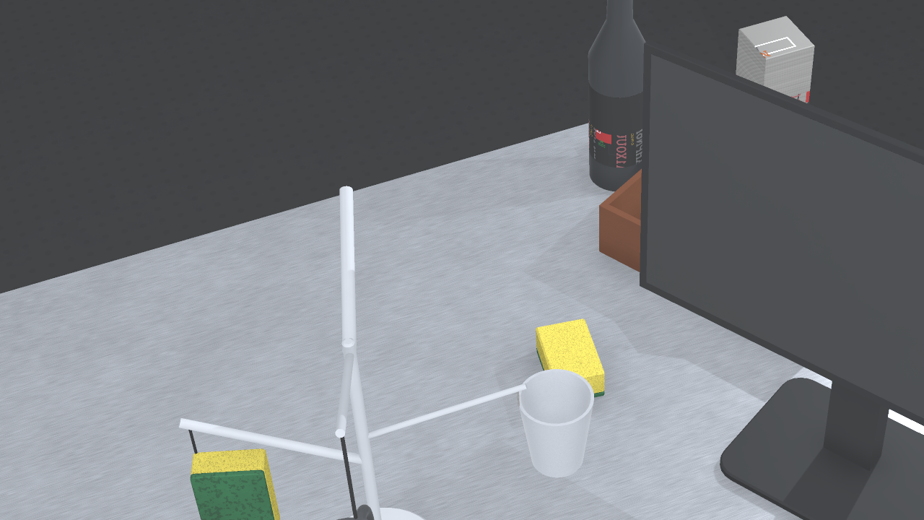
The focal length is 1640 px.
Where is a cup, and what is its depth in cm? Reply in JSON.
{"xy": [556, 406], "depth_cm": 158.6}
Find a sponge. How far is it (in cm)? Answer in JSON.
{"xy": [571, 352], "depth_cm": 183.6}
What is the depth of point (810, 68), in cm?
201.1
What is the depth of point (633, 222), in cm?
193.4
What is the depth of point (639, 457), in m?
1.769
